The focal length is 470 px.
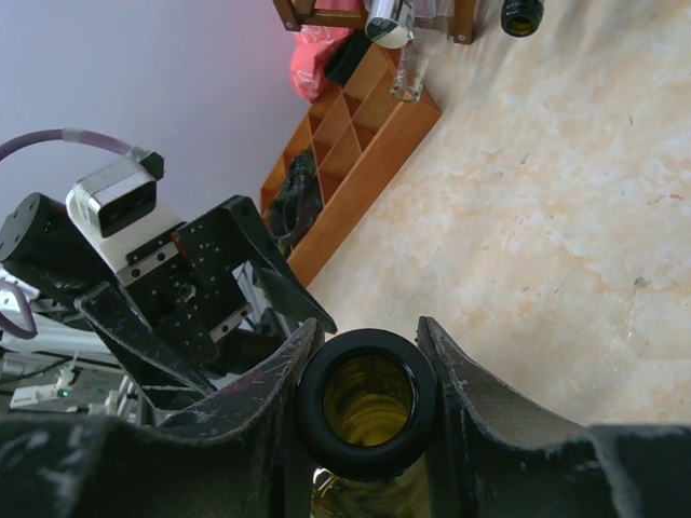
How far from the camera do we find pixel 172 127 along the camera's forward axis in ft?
2.64

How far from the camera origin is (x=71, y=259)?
0.36 metres

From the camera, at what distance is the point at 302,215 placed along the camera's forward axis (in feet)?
1.95

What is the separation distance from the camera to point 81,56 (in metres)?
0.72

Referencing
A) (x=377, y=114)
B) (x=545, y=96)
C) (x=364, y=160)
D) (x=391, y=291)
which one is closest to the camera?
(x=545, y=96)

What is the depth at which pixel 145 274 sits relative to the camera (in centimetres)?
33.5

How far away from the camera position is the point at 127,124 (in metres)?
0.78

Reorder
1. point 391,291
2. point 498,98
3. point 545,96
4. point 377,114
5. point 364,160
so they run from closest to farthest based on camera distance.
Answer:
1. point 545,96
2. point 498,98
3. point 391,291
4. point 364,160
5. point 377,114

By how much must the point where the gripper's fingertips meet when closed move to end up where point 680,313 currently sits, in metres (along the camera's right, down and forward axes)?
(0.180, 0.009, 0.097)

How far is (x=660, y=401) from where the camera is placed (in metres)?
0.24

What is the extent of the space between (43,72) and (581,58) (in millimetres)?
733

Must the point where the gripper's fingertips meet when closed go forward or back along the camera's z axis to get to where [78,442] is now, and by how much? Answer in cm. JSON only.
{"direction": "back", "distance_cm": 11.4}

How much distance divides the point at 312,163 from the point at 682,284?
1.635 feet

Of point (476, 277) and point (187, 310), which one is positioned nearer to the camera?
point (187, 310)

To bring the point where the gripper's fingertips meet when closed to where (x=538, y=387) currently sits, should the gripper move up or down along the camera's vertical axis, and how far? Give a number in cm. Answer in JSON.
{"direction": "down", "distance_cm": 6.7}

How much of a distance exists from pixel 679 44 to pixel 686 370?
8.59 inches

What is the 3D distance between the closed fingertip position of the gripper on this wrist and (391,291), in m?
0.35

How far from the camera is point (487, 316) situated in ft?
1.21

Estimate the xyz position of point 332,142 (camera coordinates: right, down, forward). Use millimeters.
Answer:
(-18, -170, 690)

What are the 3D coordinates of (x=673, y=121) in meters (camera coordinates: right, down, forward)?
(0.212, -0.089, 0.282)

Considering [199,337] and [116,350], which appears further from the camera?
[199,337]

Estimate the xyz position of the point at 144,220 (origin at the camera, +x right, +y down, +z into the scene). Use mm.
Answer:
(-138, -26, 333)

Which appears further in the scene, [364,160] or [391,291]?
[364,160]

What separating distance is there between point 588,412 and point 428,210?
261 millimetres

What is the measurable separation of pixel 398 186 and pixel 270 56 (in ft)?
1.36

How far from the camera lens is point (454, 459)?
0.104ft

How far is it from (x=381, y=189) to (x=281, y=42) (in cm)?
39.7
